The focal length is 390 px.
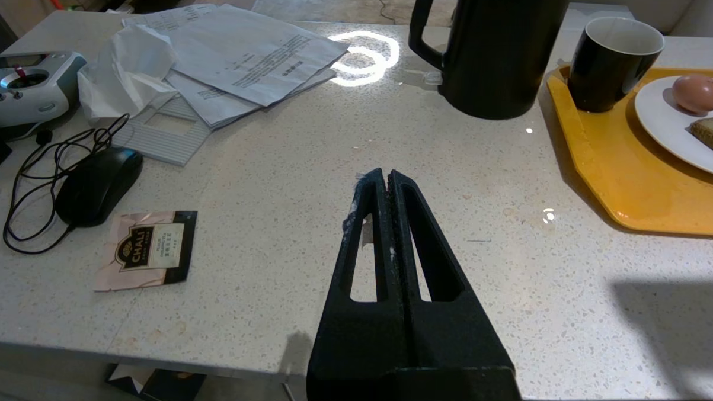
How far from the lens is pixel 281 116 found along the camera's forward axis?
535 mm

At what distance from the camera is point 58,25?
0.705 m

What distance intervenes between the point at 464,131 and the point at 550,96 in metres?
0.131

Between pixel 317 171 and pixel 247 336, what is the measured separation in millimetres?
209

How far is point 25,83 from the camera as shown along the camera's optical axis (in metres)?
0.498

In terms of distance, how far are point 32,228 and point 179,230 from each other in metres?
0.178

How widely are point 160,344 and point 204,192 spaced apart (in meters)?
0.178

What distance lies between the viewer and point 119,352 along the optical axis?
34.3cm

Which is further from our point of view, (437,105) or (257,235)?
(437,105)

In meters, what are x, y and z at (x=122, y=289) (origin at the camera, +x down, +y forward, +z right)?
(0.091, 0.379, -0.238)

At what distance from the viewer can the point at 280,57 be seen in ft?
2.034

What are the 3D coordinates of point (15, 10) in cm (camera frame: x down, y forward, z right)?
(-100.8, 196.6, -181.5)

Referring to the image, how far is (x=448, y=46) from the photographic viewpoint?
0.516m

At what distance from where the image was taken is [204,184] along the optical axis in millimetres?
459

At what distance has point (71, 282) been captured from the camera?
1.265ft

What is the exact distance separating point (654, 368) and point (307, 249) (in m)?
0.333

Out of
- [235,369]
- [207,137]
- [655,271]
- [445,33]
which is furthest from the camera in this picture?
[445,33]

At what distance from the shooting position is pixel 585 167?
0.436m

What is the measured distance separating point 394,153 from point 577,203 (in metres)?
0.221

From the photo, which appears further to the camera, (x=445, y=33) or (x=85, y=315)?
(x=445, y=33)

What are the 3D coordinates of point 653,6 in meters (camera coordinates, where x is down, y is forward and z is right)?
(-0.958, 1.879, 1.460)

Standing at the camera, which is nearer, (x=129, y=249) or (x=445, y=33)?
(x=129, y=249)

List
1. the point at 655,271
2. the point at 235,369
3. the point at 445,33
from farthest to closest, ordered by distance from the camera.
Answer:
1. the point at 445,33
2. the point at 655,271
3. the point at 235,369
